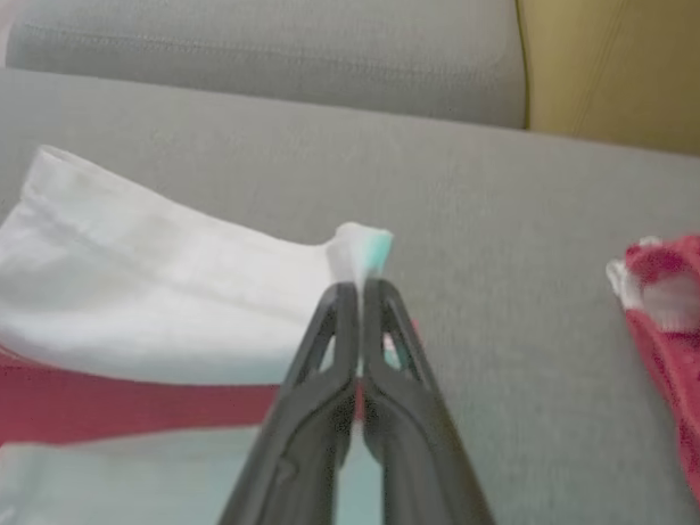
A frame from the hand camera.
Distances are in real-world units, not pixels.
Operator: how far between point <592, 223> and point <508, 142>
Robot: ~9.3 cm
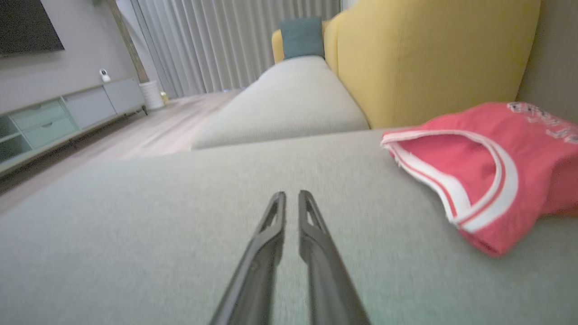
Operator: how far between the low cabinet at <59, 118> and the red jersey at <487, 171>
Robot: ~275.7 cm
